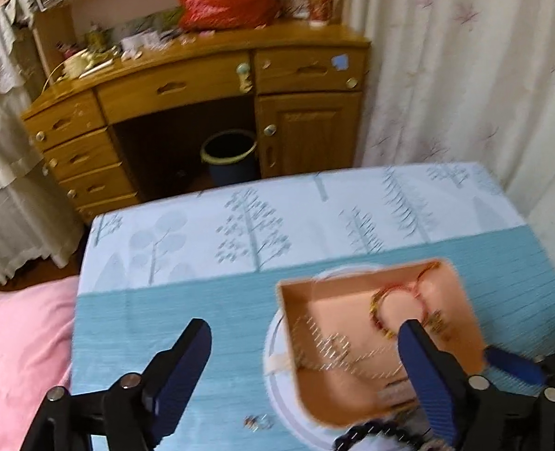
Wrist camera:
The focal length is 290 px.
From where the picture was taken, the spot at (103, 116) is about 761 millimetres away.
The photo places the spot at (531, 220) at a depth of 328 millimetres.
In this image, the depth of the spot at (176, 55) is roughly 669 millimetres.
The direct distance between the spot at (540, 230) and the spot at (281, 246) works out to 406 millimetres.
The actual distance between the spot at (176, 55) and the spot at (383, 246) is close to 742 millimetres.
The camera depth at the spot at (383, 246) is 321 millimetres.
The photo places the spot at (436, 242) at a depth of 321 millimetres.
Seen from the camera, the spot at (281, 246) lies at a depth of 328 millimetres.
